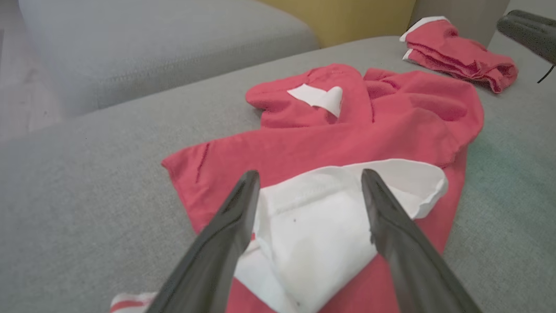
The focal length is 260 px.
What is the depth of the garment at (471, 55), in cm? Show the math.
Physical size ≈ 18.5 cm
Endpoints: (406, 32), (517, 72)
Size in pixels = √((517 − 406)² + (72 − 32)²) = 118 px
Depth = focal length × physical size ÷ size in pixels = 260 × 18.5 ÷ 118 = 40.8 cm
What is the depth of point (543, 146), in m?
0.285
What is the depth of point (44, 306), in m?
0.124
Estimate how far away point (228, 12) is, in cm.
59.8
